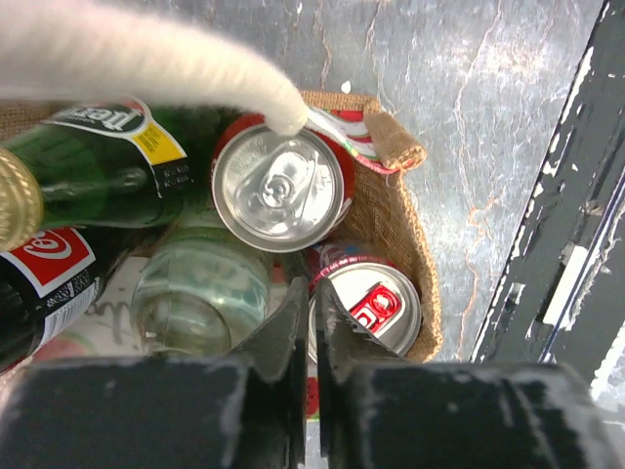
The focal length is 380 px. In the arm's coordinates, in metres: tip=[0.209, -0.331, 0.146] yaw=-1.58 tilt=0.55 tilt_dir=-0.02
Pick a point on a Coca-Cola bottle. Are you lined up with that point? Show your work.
Coca-Cola bottle: at (60, 273)
Spot straight below the gripper: (312, 261)
Offset right in the image ≈ -0.097 m
Offset up in the image ≈ 0.005 m (as if seen from straight overhead; perspective puts the point's pixel below the landing spot)
Image right, in the arm's axes = (cos(yaw), sin(yaw)) = (cos(-1.58), sin(-1.58)) = (-0.009, -1.000)
Image up, in the arm's axes = (-sin(yaw), cos(yaw)) = (1.000, -0.009)
Move = offset right × image right + offset up × image up = -0.097 × (-0.009, -1.000) + 0.005 × (1.000, -0.009) = (0.006, 0.097) m
New position = tip + move = (0.209, -0.331) + (0.006, 0.097) = (0.215, -0.234) m
Length of the move = √(0.006² + 0.097²) = 0.097 m
Lined up (within 0.02 m)? 0.097 ≥ 0.02, so no
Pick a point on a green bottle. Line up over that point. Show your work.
Green bottle: at (120, 163)
Spot straight below the gripper: (312, 261)
Offset right in the image ≈ -0.064 m
Offset up in the image ≈ 0.047 m
Image right, in the arm's axes = (cos(yaw), sin(yaw)) = (cos(-1.58), sin(-1.58)) = (-0.009, -1.000)
Image up, in the arm's axes = (-sin(yaw), cos(yaw)) = (1.000, -0.009)
Move = offset right × image right + offset up × image up = -0.064 × (-0.009, -1.000) + 0.047 × (1.000, -0.009) = (0.048, 0.064) m
New position = tip + move = (0.209, -0.331) + (0.048, 0.064) = (0.257, -0.267) m
Length of the move = √(0.048² + 0.064²) = 0.080 m
Lined up already (within 0.02 m)? 0.080 ≥ 0.02, so no
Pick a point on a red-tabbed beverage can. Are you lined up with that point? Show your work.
Red-tabbed beverage can: at (381, 297)
Spot straight below the gripper: (312, 261)
Offset right in the image ≈ 0.028 m
Offset up in the image ≈ -0.009 m
Image right, in the arm's axes = (cos(yaw), sin(yaw)) = (cos(-1.58), sin(-1.58)) = (-0.009, -1.000)
Image up, in the arm's axes = (-sin(yaw), cos(yaw)) = (1.000, -0.009)
Move = offset right × image right + offset up × image up = 0.028 × (-0.009, -1.000) + (-0.009) × (1.000, -0.009) = (-0.009, -0.028) m
New position = tip + move = (0.209, -0.331) + (-0.009, -0.028) = (0.200, -0.359) m
Length of the move = √((-0.009)² + (-0.028)²) = 0.029 m
Lined up (within 0.02 m)? 0.029 ≥ 0.02, so no
